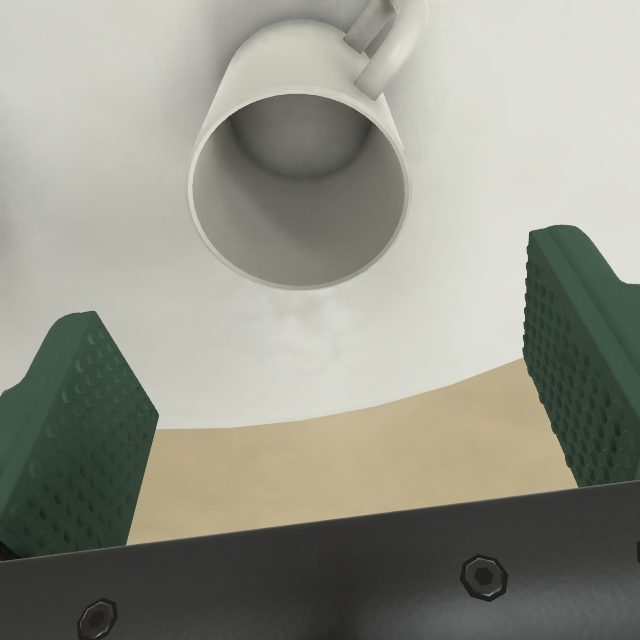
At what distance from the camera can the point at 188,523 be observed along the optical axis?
6.359 feet

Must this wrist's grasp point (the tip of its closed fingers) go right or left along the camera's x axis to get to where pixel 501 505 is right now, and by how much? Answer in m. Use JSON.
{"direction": "right", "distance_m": 0.021}

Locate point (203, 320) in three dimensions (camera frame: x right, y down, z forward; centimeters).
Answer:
(-8.4, 0.0, 39.9)

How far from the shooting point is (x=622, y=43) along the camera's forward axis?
28.3cm

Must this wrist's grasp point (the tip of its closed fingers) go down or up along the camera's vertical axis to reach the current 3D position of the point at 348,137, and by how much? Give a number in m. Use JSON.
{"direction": "up", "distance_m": 0.106}

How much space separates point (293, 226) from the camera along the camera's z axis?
285 mm

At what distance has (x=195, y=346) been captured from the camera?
0.416 metres

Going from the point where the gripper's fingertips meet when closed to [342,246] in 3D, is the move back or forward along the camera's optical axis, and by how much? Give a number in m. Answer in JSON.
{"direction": "forward", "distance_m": 0.132}

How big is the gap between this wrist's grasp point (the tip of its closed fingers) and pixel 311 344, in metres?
0.285

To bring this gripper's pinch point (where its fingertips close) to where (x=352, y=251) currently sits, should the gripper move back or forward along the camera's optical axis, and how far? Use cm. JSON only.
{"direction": "forward", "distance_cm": 12.4}

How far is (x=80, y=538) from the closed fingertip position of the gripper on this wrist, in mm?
65

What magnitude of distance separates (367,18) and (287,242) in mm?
107

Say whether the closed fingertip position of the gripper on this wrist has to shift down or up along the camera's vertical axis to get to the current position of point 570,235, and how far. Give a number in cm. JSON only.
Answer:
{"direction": "up", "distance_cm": 2.0}

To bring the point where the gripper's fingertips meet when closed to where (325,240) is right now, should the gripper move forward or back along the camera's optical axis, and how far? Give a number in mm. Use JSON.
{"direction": "forward", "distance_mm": 141}

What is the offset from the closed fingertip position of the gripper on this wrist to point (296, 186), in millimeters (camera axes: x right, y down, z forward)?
(-13, -80, 185)

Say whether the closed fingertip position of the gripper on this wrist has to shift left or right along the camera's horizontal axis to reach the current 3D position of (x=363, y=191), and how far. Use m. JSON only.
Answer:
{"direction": "right", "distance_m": 0.022}

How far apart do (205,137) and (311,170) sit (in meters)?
0.128

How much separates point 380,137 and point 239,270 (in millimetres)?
105

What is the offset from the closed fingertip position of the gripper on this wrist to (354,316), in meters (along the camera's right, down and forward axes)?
(0.025, -0.006, 0.268)

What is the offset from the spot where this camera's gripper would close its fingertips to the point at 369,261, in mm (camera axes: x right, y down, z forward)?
(22, -29, 109)
